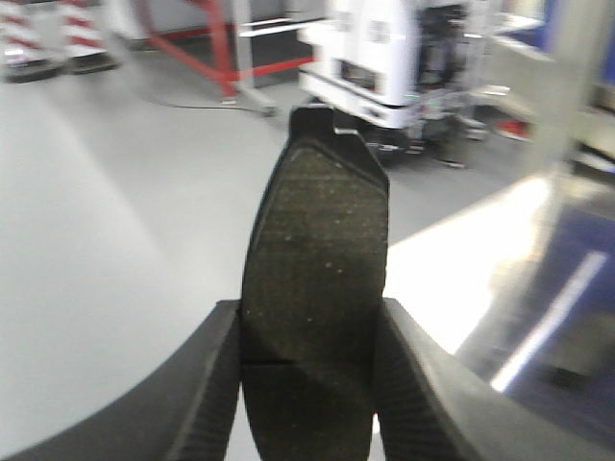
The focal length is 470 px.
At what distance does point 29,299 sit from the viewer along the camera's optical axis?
5.290ft

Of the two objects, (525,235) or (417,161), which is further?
(417,161)

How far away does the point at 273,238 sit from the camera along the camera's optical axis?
113mm

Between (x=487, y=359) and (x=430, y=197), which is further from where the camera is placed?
(x=430, y=197)

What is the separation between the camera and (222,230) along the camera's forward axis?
6.274 ft

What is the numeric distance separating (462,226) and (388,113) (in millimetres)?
1624

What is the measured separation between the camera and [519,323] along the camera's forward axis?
41.3 centimetres

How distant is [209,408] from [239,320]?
3.8 cm

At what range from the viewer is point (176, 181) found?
224.0 centimetres

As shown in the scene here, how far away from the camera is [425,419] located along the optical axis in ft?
0.251

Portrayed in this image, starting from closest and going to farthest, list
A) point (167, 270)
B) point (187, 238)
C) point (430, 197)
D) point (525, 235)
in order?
1. point (525, 235)
2. point (167, 270)
3. point (187, 238)
4. point (430, 197)

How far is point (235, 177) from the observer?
2.254 m

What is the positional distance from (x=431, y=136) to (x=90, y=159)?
1.688m

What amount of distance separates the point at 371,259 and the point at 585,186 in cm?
58.0

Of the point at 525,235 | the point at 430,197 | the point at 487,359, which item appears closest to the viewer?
the point at 487,359

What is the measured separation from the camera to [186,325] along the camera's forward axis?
1.507m

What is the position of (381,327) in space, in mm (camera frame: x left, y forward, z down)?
(-17, 112, 27)

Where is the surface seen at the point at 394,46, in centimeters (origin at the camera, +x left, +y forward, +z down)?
(-34.3, 191.7, -67.3)

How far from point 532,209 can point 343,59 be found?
5.874 feet

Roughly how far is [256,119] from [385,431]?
2.754m

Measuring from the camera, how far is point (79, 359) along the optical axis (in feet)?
4.612

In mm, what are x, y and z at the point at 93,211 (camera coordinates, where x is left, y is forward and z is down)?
(908, 2036, -14)

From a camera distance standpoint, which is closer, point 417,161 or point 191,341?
point 191,341
